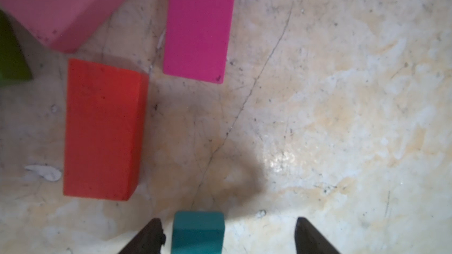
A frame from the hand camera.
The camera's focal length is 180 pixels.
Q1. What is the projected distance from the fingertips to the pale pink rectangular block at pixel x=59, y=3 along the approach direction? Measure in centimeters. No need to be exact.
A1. ~2 cm

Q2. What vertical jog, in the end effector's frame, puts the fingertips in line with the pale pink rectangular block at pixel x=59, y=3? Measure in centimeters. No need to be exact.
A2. up by 10 cm

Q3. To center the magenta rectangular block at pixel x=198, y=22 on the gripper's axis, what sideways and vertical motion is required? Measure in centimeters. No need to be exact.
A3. left by 1 cm and up by 9 cm

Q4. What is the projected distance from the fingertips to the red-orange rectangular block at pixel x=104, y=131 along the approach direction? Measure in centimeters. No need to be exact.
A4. ~1 cm

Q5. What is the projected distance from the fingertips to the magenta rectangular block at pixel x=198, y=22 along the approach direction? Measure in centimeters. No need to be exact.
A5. ~3 cm

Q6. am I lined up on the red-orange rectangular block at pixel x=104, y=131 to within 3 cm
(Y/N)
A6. N

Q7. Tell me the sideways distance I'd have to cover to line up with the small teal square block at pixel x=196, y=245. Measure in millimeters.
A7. left by 17 mm

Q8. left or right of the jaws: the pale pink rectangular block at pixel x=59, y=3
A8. left

